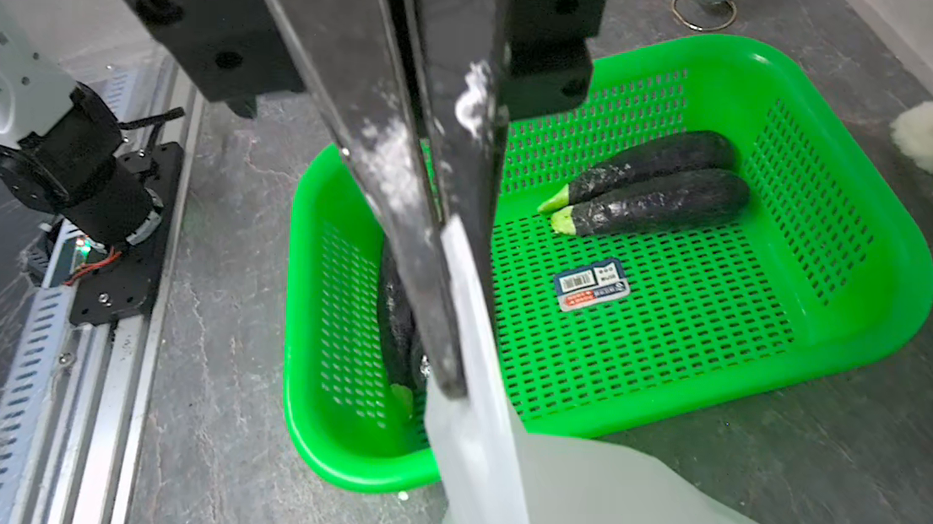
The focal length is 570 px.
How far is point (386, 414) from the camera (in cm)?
39.0
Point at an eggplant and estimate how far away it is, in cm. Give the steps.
Location: (700, 149)
Opposite edges: (566, 184), (730, 144)
Size in the image = sqrt((730 - 566)^2 + (184 - 144)^2) = 169 px
Real size ≈ 13.2 cm
Depth = focal length * real size / size in the image = 570 * 13.2 / 169 = 44.5 cm
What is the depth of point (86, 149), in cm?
45.5
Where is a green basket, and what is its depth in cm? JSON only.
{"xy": [773, 300], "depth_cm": 41.0}
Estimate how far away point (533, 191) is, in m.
0.481
